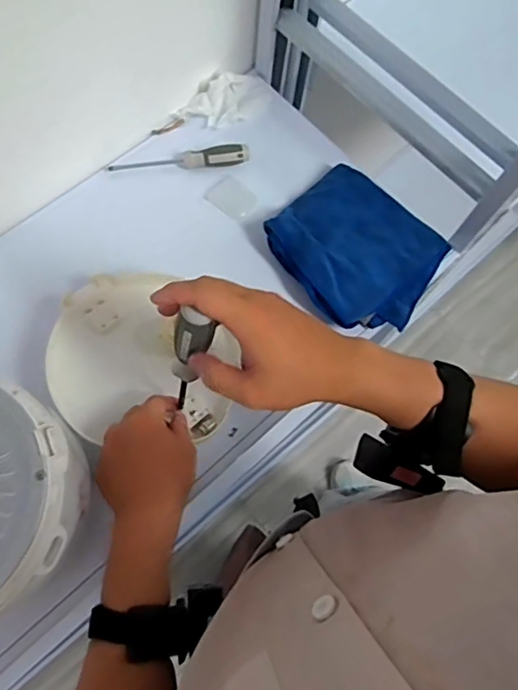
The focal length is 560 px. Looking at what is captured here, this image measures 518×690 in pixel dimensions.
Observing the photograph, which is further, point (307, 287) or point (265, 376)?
point (307, 287)

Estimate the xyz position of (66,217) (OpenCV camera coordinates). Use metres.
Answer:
(-0.254, -0.168, 0.720)

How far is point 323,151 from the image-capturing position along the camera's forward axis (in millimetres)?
788

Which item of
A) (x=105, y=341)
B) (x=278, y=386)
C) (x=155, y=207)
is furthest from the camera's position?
(x=155, y=207)

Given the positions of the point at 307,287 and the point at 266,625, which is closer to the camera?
the point at 266,625

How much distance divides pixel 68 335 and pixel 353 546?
382 millimetres

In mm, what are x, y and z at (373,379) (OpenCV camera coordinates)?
(84, 25, 418)

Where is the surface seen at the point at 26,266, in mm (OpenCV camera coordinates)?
(-294, -99, 693)

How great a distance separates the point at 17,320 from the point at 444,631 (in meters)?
0.57

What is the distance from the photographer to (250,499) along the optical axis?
61.39 inches

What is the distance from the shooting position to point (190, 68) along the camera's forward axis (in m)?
0.76

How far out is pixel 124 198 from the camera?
743 millimetres

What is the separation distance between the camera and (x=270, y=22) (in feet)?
2.44

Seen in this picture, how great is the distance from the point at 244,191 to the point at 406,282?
0.25 m

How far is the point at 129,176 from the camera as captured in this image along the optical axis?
749 mm

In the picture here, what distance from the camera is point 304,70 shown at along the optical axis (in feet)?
2.95

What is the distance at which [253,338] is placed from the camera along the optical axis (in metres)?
0.41

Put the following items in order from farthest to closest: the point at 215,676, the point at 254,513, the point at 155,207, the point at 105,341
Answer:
the point at 254,513 → the point at 155,207 → the point at 105,341 → the point at 215,676

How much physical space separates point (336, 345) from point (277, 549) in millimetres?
170

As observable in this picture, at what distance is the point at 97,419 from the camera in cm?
58.2

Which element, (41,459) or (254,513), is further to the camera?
(254,513)

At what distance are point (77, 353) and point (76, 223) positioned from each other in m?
0.21

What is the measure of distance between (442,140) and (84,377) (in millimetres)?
513
